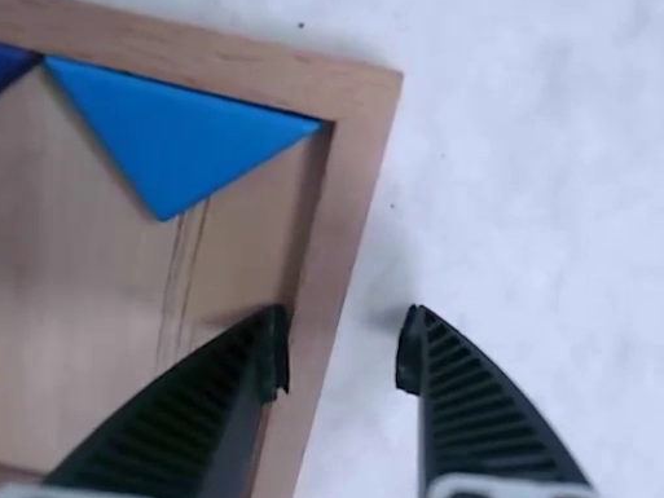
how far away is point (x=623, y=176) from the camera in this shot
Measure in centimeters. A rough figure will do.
11 centimeters, roughly.
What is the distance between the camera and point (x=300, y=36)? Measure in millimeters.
About 101 millimeters.
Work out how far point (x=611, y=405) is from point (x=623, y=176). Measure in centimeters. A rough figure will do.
I get 5 centimeters.
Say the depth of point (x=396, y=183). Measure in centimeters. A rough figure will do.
The camera is 11 centimeters from point (x=396, y=183).
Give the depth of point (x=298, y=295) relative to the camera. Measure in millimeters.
Point (x=298, y=295) sits about 113 millimeters away.
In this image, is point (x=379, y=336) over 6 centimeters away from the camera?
Yes.
